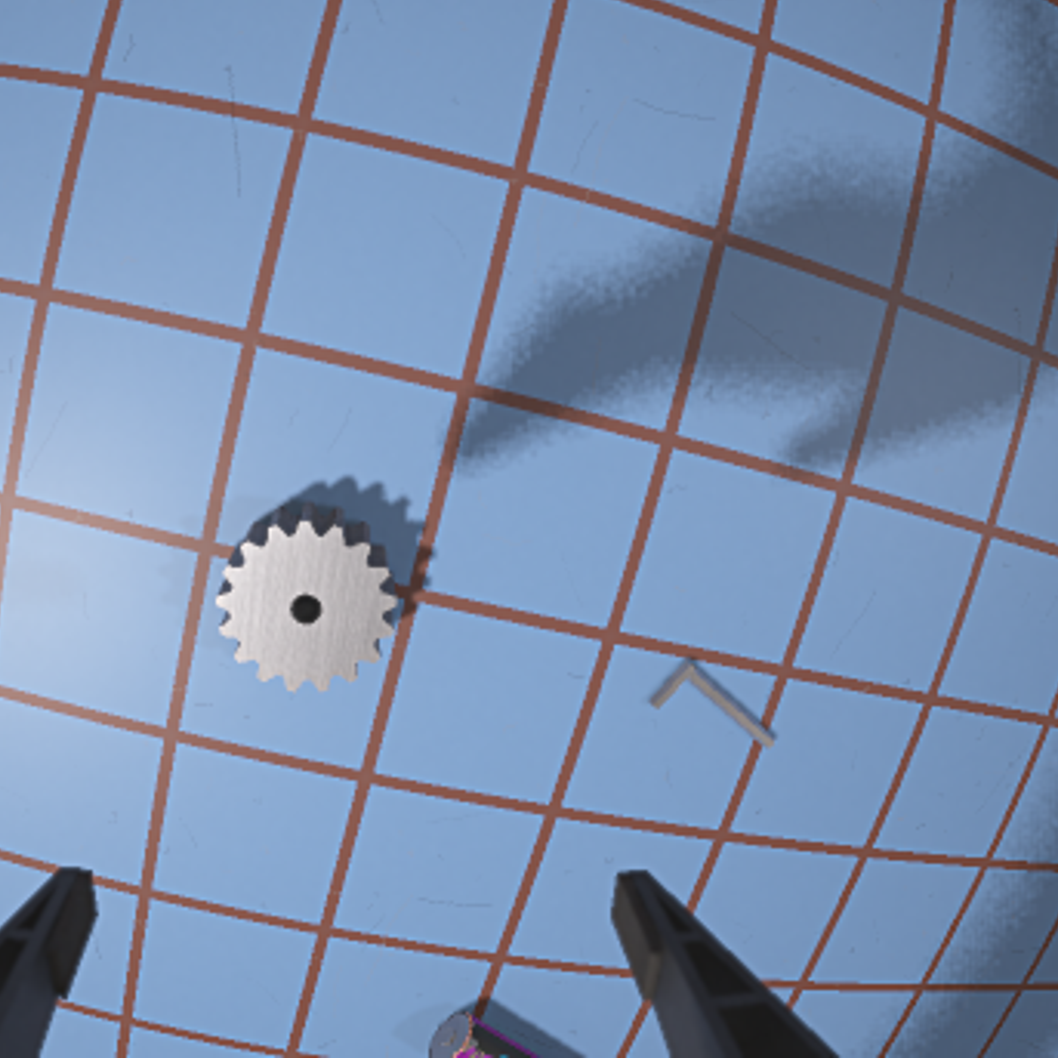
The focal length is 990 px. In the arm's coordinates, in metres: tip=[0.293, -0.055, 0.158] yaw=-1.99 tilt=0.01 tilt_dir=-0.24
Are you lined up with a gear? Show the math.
Gear: at (319, 572)
Spot straight below the gripper: (354, 637)
Offset right in the image ≈ -0.010 m
Offset up in the image ≈ 0.017 m
Image right, in the arm's axes = (cos(yaw), sin(yaw)) = (cos(-1.99), sin(-1.99)) = (-0.407, -0.913)
Image up, in the arm's axes = (-sin(yaw), cos(yaw)) = (0.913, -0.407)
Move = offset right × image right + offset up × image up = -0.010 × (-0.407, -0.913) + 0.017 × (0.913, -0.407) = (0.020, 0.002) m
Target = tip + move = (0.293, -0.055) + (0.020, 0.002) = (0.313, -0.053) m
Length of the move = √(0.020² + 0.002²) = 0.02010 m
Lined up (within 0.02 m)? 0.02010 ≥ 0.02, so no
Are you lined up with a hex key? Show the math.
Hex key: at (717, 698)
Spot straight below the gripper: (354, 637)
Offset right in the image ≈ 0.108 m
Offset up in the image ≈ -0.028 m
Image right, in the arm's axes = (cos(yaw), sin(yaw)) = (cos(-1.99), sin(-1.99)) = (-0.407, -0.913)
Image up, in the arm's axes = (-sin(yaw), cos(yaw)) = (0.913, -0.407)
Move = offset right × image right + offset up × image up = 0.108 × (-0.407, -0.913) + (-0.028) × (0.913, -0.407) = (-0.070, -0.087) m
Target = tip + move = (0.293, -0.055) + (-0.070, -0.087) = (0.223, -0.142) m
Length of the move = √((-0.070)² + (-0.087)²) = 0.112 m
Lined up (within 0.02 m)? 0.112 ≥ 0.02, so no
